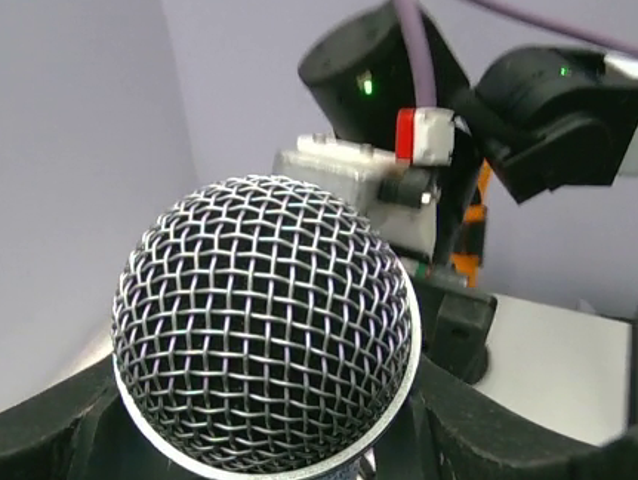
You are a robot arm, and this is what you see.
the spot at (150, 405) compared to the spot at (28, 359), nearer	The spot at (150, 405).
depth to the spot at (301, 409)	88 mm.
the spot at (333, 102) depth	286 mm.
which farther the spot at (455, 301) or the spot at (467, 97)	The spot at (467, 97).
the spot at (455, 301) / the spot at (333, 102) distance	114 mm.
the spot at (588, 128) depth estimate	288 mm.
